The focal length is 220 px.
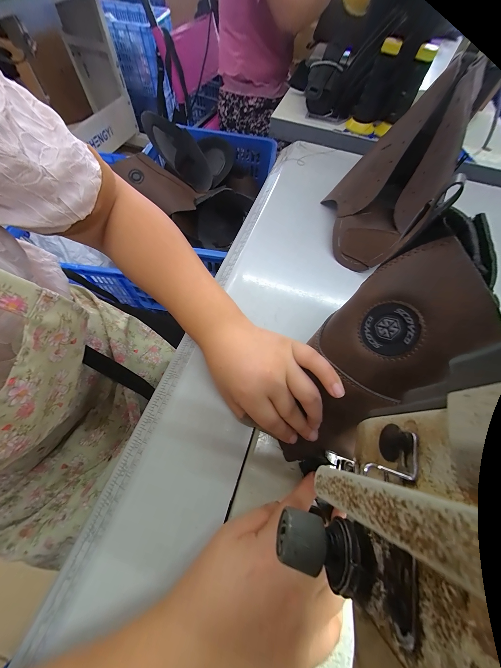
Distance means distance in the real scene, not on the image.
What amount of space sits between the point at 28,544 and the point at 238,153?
113.6cm

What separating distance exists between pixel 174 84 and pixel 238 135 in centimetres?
26.6

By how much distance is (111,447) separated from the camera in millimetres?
337

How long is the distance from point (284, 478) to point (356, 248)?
309 millimetres

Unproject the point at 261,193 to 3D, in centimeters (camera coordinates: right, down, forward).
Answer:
(2.1, -26.0, 41.0)

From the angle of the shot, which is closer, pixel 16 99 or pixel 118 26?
pixel 16 99

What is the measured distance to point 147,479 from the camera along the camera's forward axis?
209 mm

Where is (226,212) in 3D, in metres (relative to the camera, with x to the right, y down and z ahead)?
(-0.074, -0.374, 0.679)

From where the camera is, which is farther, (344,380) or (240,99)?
(240,99)

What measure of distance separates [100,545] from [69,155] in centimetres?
32.8

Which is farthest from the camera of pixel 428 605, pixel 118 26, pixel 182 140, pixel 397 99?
pixel 118 26

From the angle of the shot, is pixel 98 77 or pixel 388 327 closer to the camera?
pixel 388 327

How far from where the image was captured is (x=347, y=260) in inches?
12.89

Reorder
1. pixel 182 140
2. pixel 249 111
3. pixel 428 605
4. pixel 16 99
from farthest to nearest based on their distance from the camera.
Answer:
pixel 249 111, pixel 182 140, pixel 16 99, pixel 428 605

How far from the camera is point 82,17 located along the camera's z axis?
1030 mm

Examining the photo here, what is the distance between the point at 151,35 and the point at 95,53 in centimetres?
29.7

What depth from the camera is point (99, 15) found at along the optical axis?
3.320 ft

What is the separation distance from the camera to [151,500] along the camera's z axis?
202 mm

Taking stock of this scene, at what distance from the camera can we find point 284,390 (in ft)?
0.605

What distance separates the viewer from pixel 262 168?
0.805 m

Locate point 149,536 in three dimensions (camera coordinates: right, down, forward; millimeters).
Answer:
(-86, 173, 189)

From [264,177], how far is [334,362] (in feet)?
2.903

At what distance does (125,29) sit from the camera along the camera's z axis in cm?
116.3
